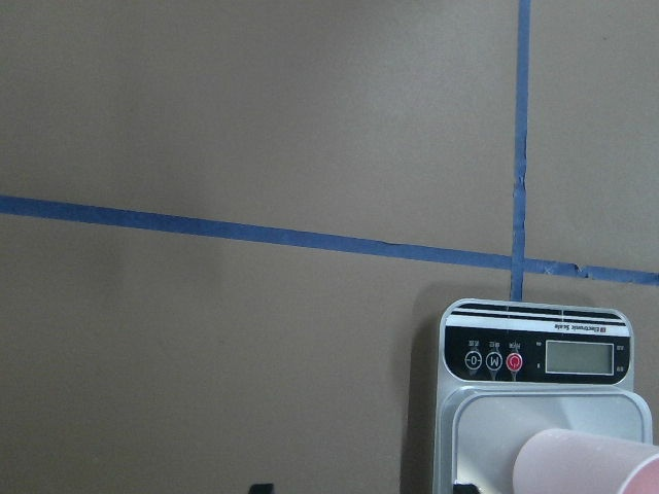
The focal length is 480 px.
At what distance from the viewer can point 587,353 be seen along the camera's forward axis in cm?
32.6

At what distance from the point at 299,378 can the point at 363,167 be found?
143 mm

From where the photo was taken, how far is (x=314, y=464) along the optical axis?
0.968 ft

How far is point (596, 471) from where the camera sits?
0.746 ft

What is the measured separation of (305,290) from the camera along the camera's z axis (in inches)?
11.95

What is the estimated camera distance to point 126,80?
0.289 metres

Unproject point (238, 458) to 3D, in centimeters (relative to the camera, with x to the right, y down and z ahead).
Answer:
(-5.5, 12.4, 28.5)

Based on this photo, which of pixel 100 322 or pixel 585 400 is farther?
pixel 585 400

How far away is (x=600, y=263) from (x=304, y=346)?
0.756 feet

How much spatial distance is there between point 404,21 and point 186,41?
14.9 cm

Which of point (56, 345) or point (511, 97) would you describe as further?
point (511, 97)

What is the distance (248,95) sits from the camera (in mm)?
306

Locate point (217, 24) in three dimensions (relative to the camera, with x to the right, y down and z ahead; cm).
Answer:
(-7.2, -14.4, 30.5)

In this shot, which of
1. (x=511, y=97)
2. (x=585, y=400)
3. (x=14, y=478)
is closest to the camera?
(x=14, y=478)

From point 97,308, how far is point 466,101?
10.96 inches

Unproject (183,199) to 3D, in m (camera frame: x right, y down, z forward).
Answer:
(-0.089, -0.031, 0.291)

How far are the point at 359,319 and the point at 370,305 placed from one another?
1.2 cm

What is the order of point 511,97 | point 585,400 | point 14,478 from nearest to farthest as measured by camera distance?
point 14,478 → point 585,400 → point 511,97

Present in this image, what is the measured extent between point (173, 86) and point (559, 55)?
0.931 feet

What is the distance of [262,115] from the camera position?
30.7cm

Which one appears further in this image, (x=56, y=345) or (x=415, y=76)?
(x=415, y=76)

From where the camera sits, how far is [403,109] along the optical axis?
1.083ft

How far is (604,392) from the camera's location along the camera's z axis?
31.1cm
